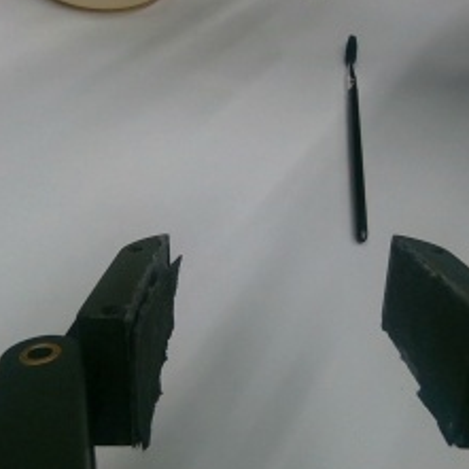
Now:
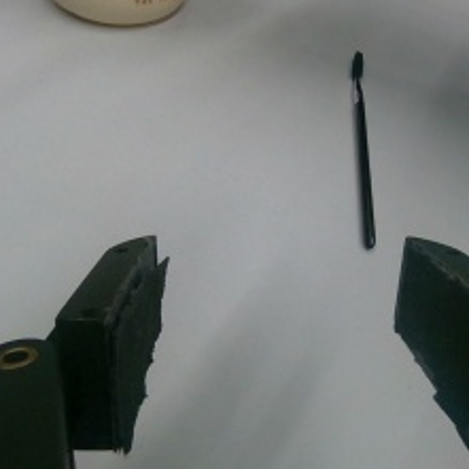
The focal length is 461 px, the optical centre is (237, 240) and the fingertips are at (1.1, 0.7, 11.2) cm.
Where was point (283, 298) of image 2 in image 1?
[273, 295]
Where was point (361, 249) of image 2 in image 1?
[353, 243]
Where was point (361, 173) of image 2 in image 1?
[353, 166]
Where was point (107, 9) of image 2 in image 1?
out of view
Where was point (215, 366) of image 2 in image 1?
[211, 364]
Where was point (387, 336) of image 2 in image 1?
[376, 334]
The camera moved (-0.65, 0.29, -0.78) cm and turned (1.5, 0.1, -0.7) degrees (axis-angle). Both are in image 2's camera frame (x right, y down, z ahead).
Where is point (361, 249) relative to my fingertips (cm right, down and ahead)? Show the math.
Same point in image 1: (353, 243)
Lens distortion: small
Without the rotation = (353, 243) rotated by (-1.5, -0.1, 0.7) degrees = (352, 256)
Shift in x = 352 - 361 = -9 px, too small to triangulate
Estimated depth ≈ 22.7 cm
Right of the camera = (x - centre x) * depth / focal length = (361 - 237) * 22.7 / 461 = 6.1 cm
Down from the camera = (y - centre y) * depth / focal length = (249 - 240) * 22.7 / 461 = 0.4 cm
Offset = (right, down, depth) - fingertips = (6.1, 0.4, 22.7) - (1.1, 0.7, 11.2) = (5.0, -0.3, 11.5) cm
If I closed now, would that point be between the fingertips? no
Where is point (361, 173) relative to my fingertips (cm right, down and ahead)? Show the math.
Same point in image 1: (353, 166)
Lens distortion: small
Without the rotation = (353, 166) rotated by (-1.5, -0.1, 0.7) degrees = (353, 180)
Shift in x = 353 - 361 = -8 px, too small to triangulate
Estimated depth ≈ 25.8 cm
Right of the camera = (x - centre x) * depth / focal length = (361 - 237) * 25.8 / 461 = 6.9 cm
Down from the camera = (y - centre y) * depth / focal length = (173 - 240) * 25.8 / 461 = -3.7 cm
Offset = (right, down, depth) - fingertips = (6.9, -3.7, 25.8) - (1.1, 0.7, 11.2) = (5.8, -4.4, 14.6) cm
If I closed now, would that point be between the fingertips? no
